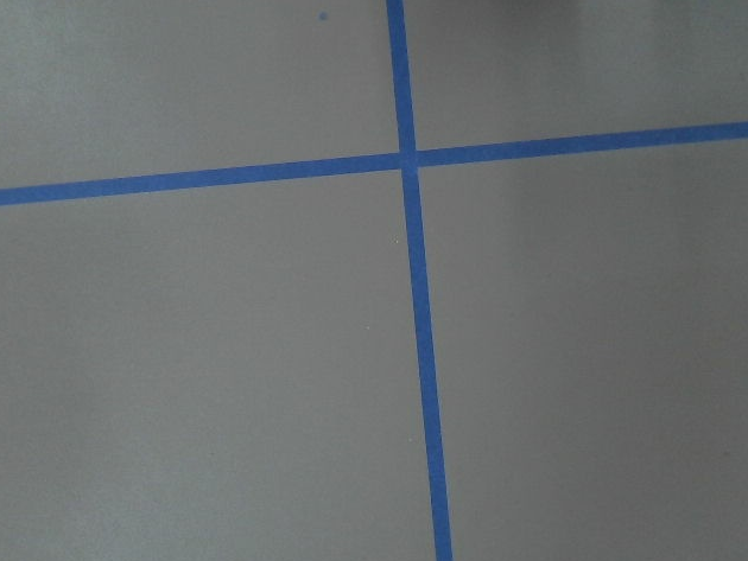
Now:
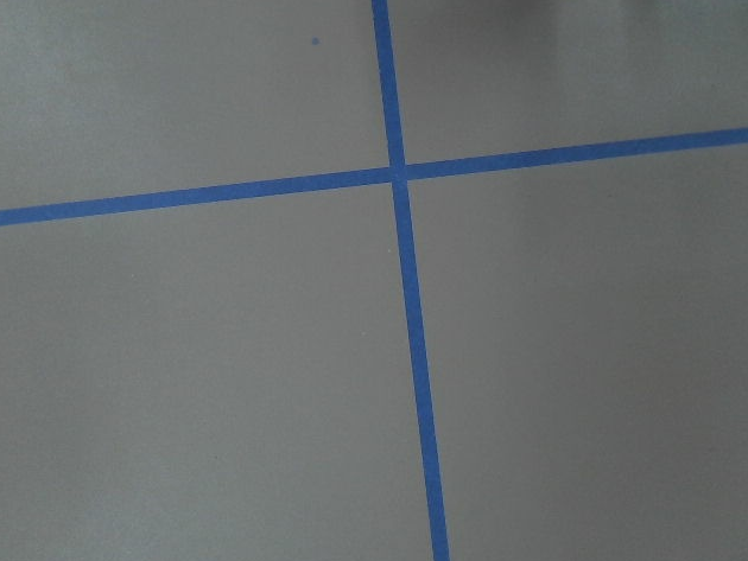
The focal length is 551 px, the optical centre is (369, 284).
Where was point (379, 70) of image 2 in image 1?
[390, 49]
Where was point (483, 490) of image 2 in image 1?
[490, 491]
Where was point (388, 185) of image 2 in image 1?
[398, 172]
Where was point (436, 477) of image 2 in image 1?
[441, 477]
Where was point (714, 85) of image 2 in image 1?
[742, 74]
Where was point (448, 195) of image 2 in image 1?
[460, 183]
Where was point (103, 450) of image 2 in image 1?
[95, 443]
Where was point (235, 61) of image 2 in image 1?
[238, 36]
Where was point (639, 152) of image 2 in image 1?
[662, 142]
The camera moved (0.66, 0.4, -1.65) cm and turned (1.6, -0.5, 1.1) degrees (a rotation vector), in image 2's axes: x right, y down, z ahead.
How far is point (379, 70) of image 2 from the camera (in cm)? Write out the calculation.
Match in image 1: (390, 49)
Lens distortion: small
Without the rotation = (390, 49) rotated by (-1.6, 0.5, -1.1) degrees = (390, 67)
Disparity in x = 390 - 379 = 11 px
Pixels from centre = 390 - 369 = 21 px
Depth = (focal length × move right - pixels from centre × move ahead) / disparity = (551 × 0.66 - 21 × (-1.65)) / 11 = (363.66 - (-34.65)) / 11 = 398.31 / 11 = 36.2 cm
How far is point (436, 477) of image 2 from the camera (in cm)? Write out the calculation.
Match in image 1: (441, 477)
Lens distortion: small
Without the rotation = (441, 477) rotated by (-1.6, 0.5, -1.1) degrees = (451, 493)
Disparity in y = 493 - 477 = 16 px
Pixels from centre = 493 - 284 = 209 px
Depth = (focal length × move down - pixels from centre × move ahead) / disparity = (551 × 0.4 - 209 × (-1.65)) / 16 = (220.4 - (-344.85)) / 16 = 565.25 / 16 = 35.3 cm
